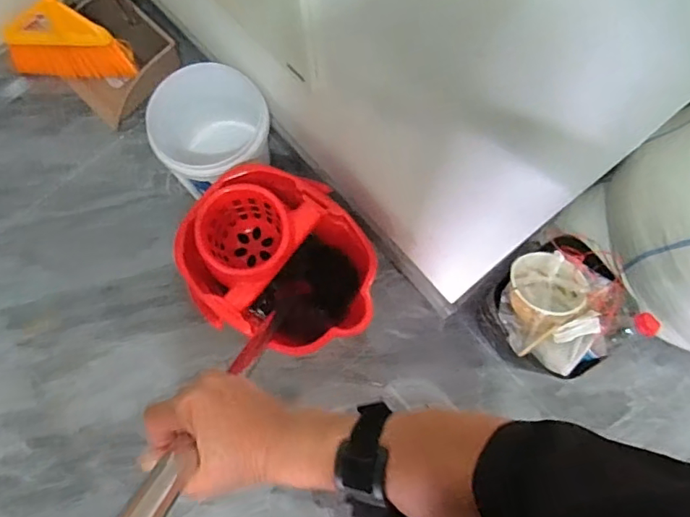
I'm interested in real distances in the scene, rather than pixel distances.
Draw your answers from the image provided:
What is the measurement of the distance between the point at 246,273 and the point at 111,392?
47.1 cm

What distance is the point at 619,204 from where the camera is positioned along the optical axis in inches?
42.79

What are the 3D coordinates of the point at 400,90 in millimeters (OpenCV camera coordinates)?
(70, -219, 692)

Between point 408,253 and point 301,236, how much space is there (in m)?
0.272

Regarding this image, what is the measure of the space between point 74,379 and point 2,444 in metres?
0.198

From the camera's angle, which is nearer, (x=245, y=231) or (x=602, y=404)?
(x=245, y=231)

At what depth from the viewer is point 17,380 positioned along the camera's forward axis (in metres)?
1.218

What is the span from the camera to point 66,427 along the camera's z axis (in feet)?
3.880

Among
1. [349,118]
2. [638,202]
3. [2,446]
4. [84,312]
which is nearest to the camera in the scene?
[349,118]

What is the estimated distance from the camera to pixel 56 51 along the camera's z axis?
53.51 inches

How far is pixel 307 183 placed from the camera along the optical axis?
3.347ft

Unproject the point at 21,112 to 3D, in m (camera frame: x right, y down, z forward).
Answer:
(-0.853, -0.386, 1.392)

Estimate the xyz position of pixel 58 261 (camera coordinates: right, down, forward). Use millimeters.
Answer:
(-721, 6, 1338)

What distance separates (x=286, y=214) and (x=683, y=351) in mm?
931

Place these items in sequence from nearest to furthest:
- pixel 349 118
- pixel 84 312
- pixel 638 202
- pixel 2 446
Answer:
1. pixel 349 118
2. pixel 638 202
3. pixel 2 446
4. pixel 84 312

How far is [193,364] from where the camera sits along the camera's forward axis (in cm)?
118.0

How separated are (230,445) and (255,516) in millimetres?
938

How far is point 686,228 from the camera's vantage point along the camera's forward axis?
94.9 centimetres

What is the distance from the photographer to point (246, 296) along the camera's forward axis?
100.1 cm

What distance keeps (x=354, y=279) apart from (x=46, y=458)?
77.1 centimetres

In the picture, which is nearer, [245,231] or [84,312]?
[245,231]

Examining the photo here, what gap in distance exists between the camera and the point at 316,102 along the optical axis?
2.938 ft
